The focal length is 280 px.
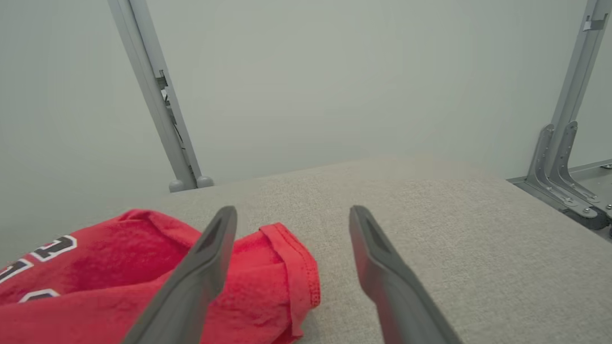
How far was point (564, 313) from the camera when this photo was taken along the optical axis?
187 mm

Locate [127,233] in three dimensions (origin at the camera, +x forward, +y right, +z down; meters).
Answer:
(0.197, -0.133, 0.046)

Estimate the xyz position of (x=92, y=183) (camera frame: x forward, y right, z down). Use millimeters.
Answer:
(674, -544, 27)

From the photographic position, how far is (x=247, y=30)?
0.596 metres

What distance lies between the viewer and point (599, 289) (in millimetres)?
204

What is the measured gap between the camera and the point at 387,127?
748 millimetres

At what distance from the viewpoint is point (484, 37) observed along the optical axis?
68.5 cm

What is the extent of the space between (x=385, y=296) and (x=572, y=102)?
1.027 m

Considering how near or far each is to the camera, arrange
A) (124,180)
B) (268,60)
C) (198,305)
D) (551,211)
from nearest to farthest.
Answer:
(198,305)
(551,211)
(268,60)
(124,180)

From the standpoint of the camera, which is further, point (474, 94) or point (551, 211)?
point (474, 94)

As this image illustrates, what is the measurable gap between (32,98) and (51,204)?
0.279 m

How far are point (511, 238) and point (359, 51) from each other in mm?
521

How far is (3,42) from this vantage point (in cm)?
51.3

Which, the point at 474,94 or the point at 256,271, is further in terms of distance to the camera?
the point at 474,94

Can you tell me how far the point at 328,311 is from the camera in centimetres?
19.5

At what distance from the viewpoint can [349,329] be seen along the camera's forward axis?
181 mm

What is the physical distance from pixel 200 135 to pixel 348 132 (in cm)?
37.1

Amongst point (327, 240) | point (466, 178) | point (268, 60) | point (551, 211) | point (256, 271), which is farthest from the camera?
point (268, 60)

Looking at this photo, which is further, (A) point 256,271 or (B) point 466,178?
(B) point 466,178

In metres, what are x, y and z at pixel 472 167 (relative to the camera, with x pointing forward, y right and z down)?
(0.393, 0.226, -0.006)

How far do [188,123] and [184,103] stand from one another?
0.046 m

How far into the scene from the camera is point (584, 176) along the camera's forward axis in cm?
91.8

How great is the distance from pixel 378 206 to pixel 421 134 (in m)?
0.535
